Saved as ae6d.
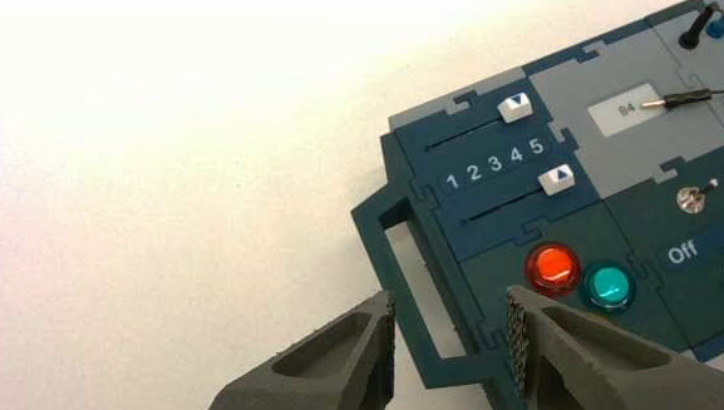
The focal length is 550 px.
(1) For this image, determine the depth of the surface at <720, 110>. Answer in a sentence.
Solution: In camera coordinates, the surface at <720, 110> has a depth of 340mm.
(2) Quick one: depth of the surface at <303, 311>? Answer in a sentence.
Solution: The surface at <303, 311> sits 415mm from the camera.
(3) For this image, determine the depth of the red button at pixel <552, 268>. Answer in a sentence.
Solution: The photo places the red button at pixel <552, 268> at a depth of 307mm.
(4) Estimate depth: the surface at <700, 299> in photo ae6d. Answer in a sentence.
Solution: The camera is separated from the surface at <700, 299> in photo ae6d by 298mm.
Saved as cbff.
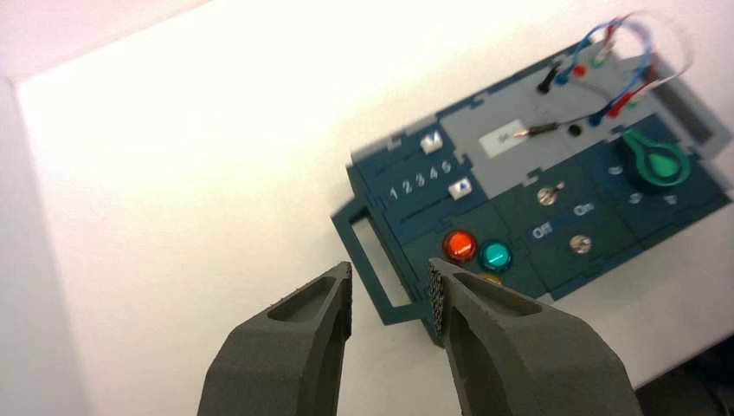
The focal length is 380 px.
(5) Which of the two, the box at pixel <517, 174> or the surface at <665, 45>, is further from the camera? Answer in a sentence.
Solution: In this photo, of the box at pixel <517, 174> and the surface at <665, 45>, the more distant one is the surface at <665, 45>.
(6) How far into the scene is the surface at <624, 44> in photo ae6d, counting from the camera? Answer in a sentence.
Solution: The estimated depth of the surface at <624, 44> in photo ae6d from the camera is 366mm.
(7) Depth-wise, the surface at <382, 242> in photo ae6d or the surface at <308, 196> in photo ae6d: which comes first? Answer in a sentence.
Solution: In the comparison between the surface at <382, 242> in photo ae6d and the surface at <308, 196> in photo ae6d, the closer to the camera is the surface at <382, 242> in photo ae6d.
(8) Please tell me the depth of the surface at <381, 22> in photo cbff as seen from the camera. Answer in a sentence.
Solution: The surface at <381, 22> in photo cbff sits 547mm from the camera.
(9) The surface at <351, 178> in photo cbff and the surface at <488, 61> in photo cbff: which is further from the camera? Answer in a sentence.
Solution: Comparing the surface at <351, 178> in photo cbff with the surface at <488, 61> in photo cbff, the object at greater depth is the surface at <488, 61> in photo cbff.
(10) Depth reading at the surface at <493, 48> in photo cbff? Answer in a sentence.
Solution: The distance between the lens and the surface at <493, 48> in photo cbff is 520mm.
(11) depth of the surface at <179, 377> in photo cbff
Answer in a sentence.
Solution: The camera is separated from the surface at <179, 377> in photo cbff by 426mm.
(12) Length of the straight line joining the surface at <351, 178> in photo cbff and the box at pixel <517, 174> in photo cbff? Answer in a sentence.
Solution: Taking depth into account, the surface at <351, 178> in photo cbff and the box at pixel <517, 174> in photo cbff are 166mm apart.
